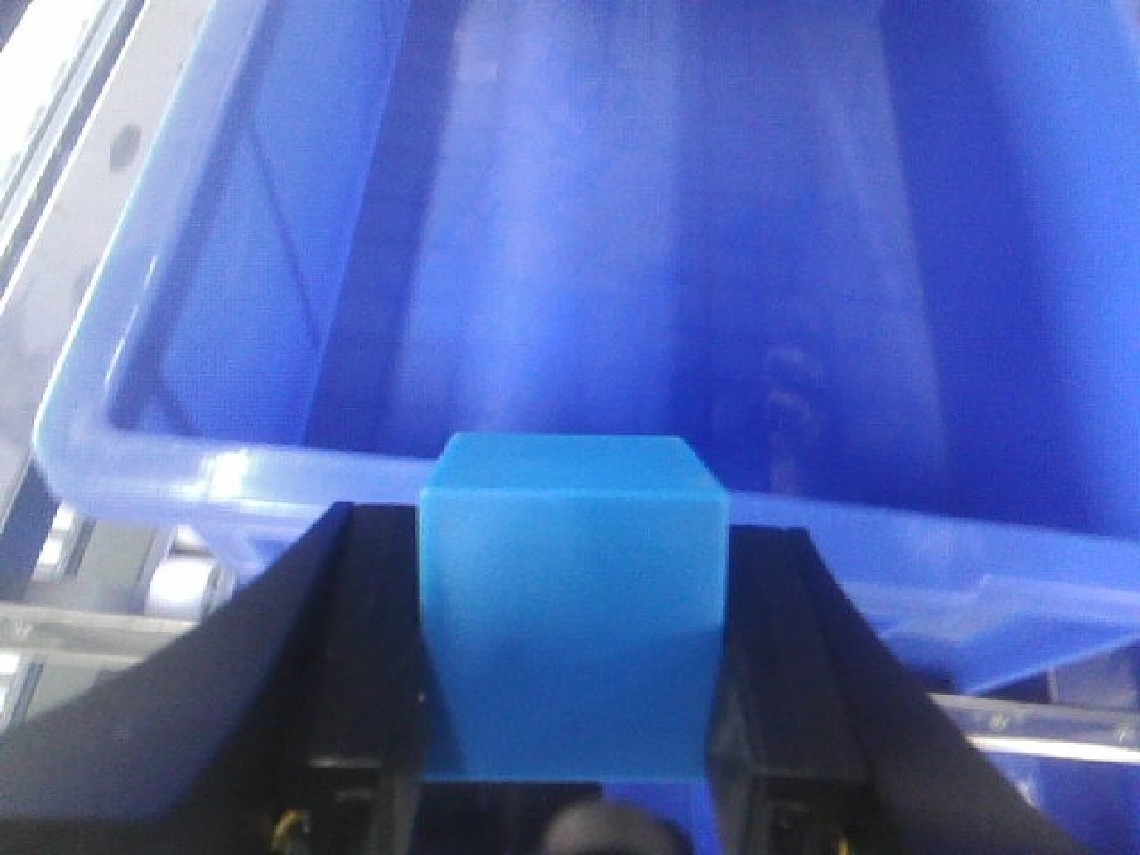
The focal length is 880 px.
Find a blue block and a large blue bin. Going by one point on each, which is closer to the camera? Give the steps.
Blue block: at (572, 551), depth ≈ 9.7 cm
Large blue bin: at (816, 239), depth ≈ 49.1 cm
Comparison: 9.7 < 49.1
Closer: blue block
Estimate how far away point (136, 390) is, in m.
0.23
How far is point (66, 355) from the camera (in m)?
0.22
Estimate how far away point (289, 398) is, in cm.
36.8
